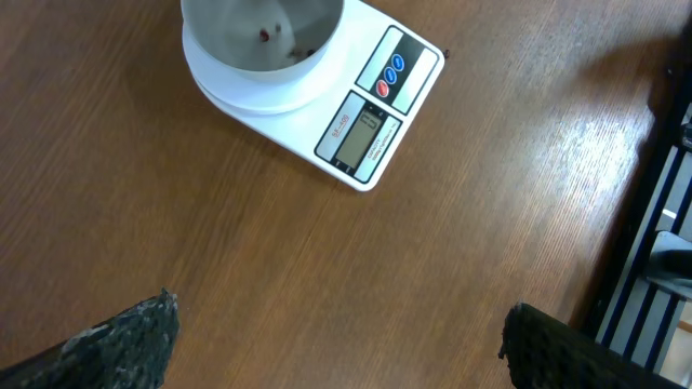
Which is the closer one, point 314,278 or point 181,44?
point 314,278

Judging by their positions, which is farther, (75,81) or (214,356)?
(75,81)

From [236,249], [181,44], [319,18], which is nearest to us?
[319,18]

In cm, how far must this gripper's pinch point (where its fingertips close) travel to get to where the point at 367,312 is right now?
23.2

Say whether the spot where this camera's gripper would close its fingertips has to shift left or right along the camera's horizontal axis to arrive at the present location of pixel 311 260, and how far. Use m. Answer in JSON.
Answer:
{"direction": "left", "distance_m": 0.030}

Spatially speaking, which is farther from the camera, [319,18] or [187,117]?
[187,117]

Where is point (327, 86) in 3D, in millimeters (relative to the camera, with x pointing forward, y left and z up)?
(307, 17, 95)

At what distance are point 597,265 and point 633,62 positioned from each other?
20.6 centimetres

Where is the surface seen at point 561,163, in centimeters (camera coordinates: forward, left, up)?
(33.4, -20.6, 3.0)

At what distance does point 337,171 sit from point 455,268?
13.9 cm

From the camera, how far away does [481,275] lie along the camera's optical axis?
32.0 cm

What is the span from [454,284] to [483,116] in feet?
0.533

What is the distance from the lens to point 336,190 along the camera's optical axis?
326 millimetres

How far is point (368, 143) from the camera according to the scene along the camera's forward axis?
0.314m

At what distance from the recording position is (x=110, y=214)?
320 mm

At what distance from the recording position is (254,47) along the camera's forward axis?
295 mm

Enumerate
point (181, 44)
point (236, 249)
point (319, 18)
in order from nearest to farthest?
1. point (319, 18)
2. point (236, 249)
3. point (181, 44)

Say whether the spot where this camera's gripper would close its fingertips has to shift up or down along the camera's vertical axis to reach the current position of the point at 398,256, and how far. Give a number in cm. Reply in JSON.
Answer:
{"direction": "down", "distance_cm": 2.2}

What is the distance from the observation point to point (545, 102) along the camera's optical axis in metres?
0.340

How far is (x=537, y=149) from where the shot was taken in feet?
1.098

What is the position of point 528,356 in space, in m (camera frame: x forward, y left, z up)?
(0.088, -0.046, -0.041)

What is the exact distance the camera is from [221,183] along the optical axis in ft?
1.066

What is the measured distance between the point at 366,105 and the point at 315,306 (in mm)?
186

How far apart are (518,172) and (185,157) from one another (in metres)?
0.314

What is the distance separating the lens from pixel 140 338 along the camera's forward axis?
0.078 m

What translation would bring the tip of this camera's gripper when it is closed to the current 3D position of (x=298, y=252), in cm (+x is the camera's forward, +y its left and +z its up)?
(22.4, 4.2, -1.8)

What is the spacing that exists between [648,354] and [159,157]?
46.6cm
